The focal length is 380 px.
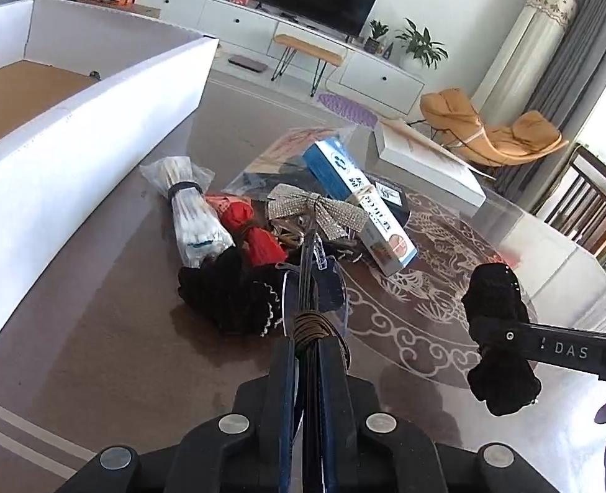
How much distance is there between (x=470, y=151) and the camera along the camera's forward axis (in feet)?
6.850

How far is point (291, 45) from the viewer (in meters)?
2.424

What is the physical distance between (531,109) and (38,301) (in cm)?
323.6

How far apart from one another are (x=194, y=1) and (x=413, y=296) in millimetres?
3061

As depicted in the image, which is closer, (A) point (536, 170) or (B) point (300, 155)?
(B) point (300, 155)

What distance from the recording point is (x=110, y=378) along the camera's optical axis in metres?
0.182

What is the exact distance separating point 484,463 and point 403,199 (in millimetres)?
378

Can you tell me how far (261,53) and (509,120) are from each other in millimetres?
2041

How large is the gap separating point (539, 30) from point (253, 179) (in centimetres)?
308.8

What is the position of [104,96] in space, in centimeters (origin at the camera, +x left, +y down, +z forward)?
(12.5, -9.5, 20.6)

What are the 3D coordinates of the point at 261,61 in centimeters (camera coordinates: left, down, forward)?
(31.9, -143.9, 273.2)

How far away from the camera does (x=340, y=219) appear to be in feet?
0.967

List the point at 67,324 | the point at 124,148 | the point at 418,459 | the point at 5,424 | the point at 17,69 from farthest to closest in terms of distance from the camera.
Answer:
the point at 17,69, the point at 124,148, the point at 67,324, the point at 5,424, the point at 418,459

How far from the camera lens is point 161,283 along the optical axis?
9.64 inches

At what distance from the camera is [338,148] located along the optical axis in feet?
1.206

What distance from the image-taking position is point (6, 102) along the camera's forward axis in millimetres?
325

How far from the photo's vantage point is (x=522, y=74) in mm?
2414

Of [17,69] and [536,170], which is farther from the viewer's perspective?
[536,170]

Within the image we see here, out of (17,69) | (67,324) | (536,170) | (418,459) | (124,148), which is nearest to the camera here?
(418,459)

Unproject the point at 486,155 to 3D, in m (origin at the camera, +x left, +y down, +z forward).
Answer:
(-1.112, -0.555, 2.087)

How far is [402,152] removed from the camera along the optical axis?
58.8 cm

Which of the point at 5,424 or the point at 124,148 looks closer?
the point at 5,424

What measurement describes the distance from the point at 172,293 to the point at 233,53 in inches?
116.22
